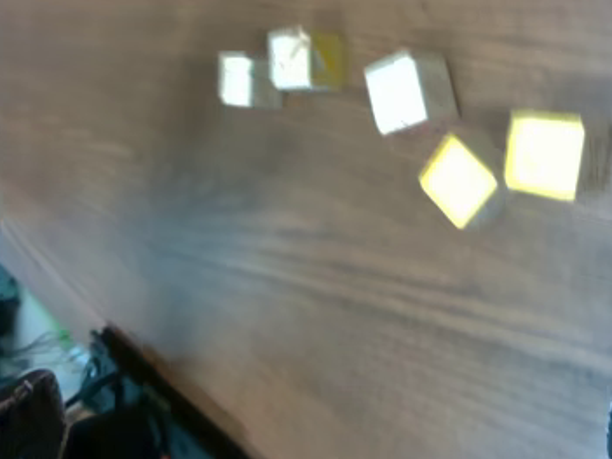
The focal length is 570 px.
How far is the spot at pixel [166, 203] from where the picture was taken in inches? A rough figure will do. Digits only.
20
I want to know how far the spot at pixel [384, 372] is from the spot at pixel [607, 398]. In inches, please. A rough figure will do. Digits only.
5
How far does the camera sit from the spot at pixel [588, 220] in inches? A rough figure will do. Digits only.
9
Estimate depth: the spot at pixel [384, 372]. In inches, please. A rough figure will do. Digits only.
13
Compare the depth of the spot at pixel [607, 398] and the spot at pixel [387, 149]. Which is farther?
spot at pixel [387, 149]
Compute the depth of the spot at pixel [370, 2] in camera coordinates. In inches, please. A rough figure will do. Digits only.
12
Give an estimate of the distance between the spot at pixel [588, 220] and the spot at pixel [370, 2]. In inches, please. A rough figure will do. Digits only.
7
